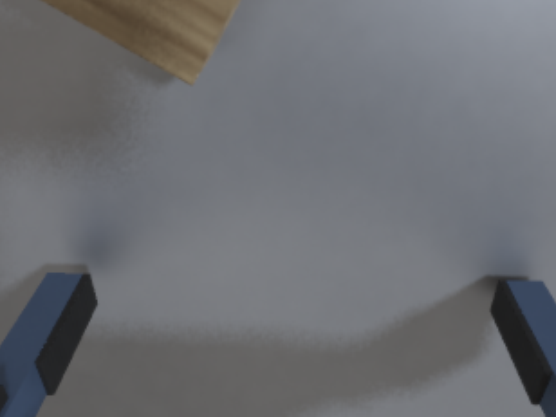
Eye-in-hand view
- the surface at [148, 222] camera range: 12.0 centimetres
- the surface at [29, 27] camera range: 9.6 centimetres
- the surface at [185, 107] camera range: 10.3 centimetres
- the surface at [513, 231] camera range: 11.5 centimetres
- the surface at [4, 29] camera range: 9.7 centimetres
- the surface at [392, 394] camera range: 14.9 centimetres
